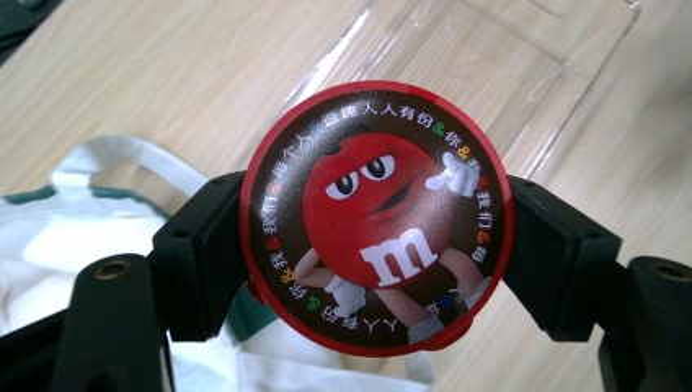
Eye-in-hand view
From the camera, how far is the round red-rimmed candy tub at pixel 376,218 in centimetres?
Depth: 8.6 centimeters.
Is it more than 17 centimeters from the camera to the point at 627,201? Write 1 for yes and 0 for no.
1
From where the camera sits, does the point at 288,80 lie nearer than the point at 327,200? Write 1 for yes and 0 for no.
0
